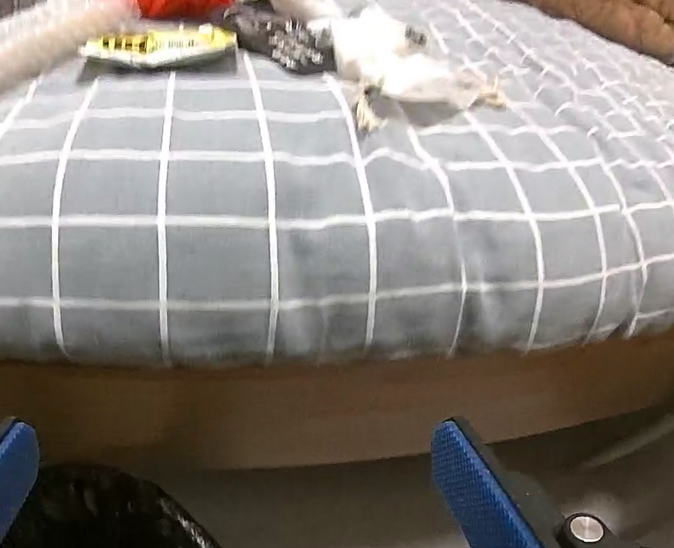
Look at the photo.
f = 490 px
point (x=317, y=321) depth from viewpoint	227 millimeters
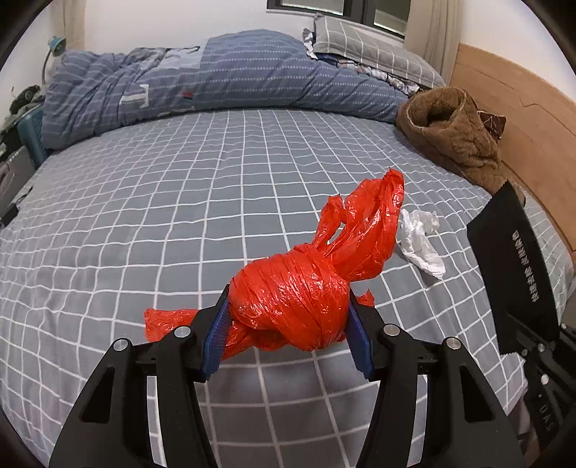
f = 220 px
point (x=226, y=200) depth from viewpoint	312 millimeters
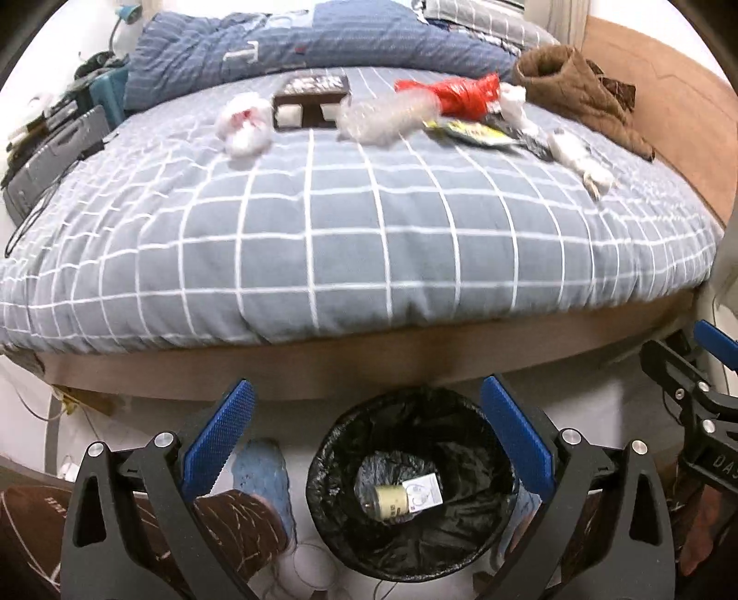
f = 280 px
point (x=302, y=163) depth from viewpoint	221 millimeters
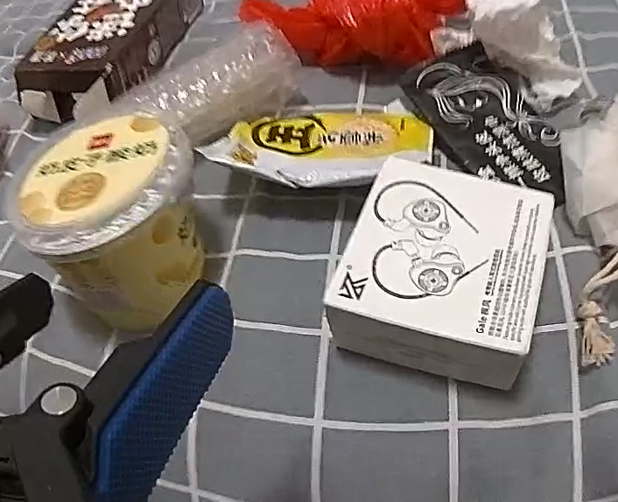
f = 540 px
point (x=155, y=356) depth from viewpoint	99 millimeters
